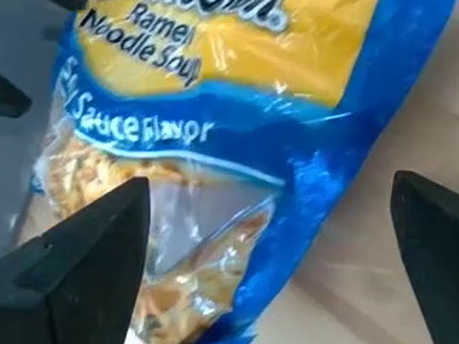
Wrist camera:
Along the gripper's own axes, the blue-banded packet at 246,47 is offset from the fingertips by 0.2 inches left, 1.3 inches up and 0.5 inches forward.
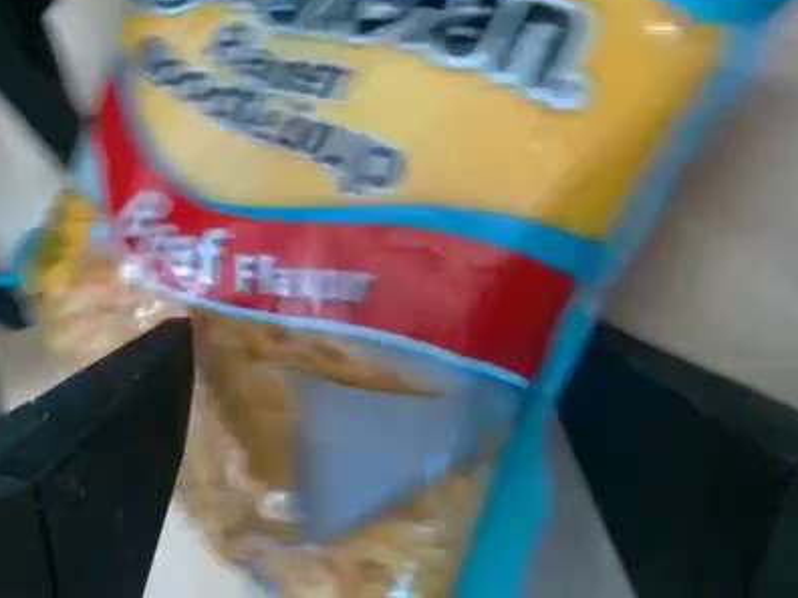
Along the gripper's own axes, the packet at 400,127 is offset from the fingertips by 0.0 inches right, 1.5 inches up and 0.3 inches back.
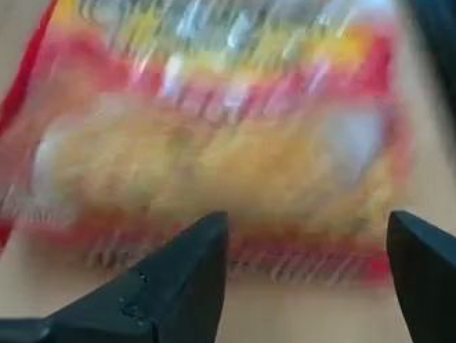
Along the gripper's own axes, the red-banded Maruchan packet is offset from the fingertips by 1.2 inches left, 0.8 inches up and 1.6 inches forward.
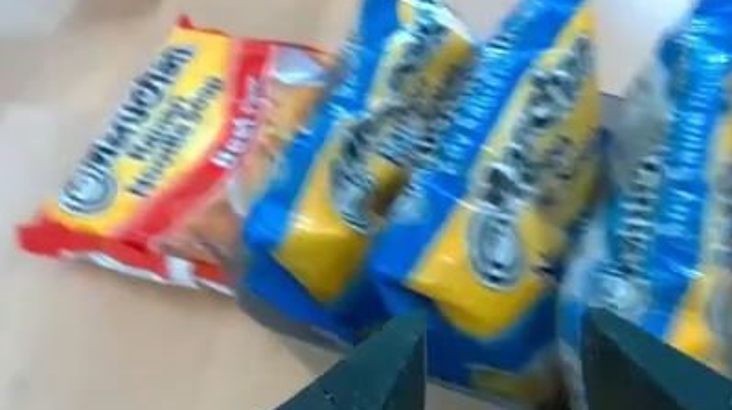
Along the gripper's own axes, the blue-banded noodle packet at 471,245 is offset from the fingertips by 0.2 inches left, 0.0 inches up and 1.6 inches forward.
